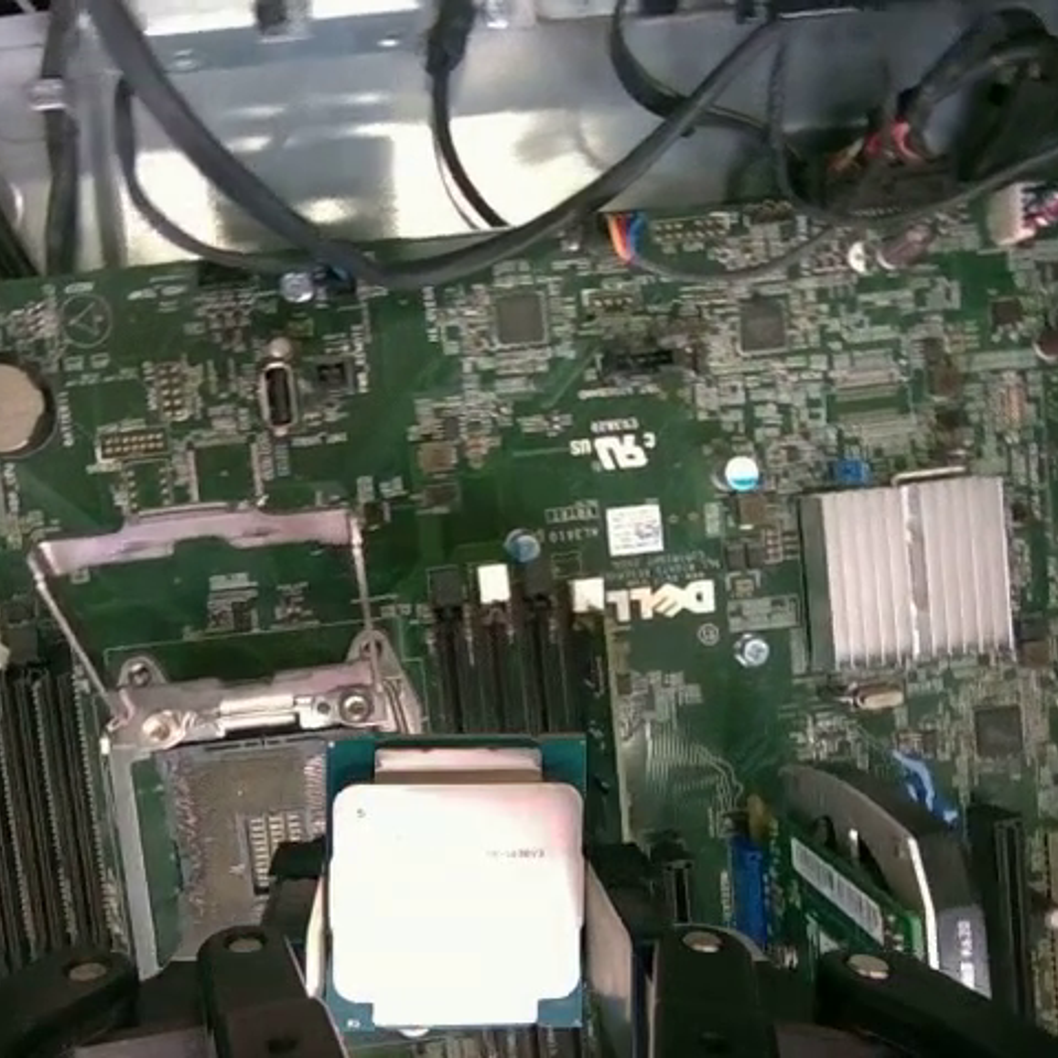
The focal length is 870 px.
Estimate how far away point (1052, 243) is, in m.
0.212
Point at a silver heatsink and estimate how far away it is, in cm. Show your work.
Pixel: (907, 560)
Edge pixels: (807, 581), (1007, 565)
Span in the image = √((1007 − 807)² + (581 − 565)²) = 201 px
Real span ≈ 4.6 cm
Distance = focal length × real span ÷ span in the image = 870 × 4.6 ÷ 201 = 19.9 cm
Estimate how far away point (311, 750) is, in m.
0.211
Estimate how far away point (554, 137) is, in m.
0.221
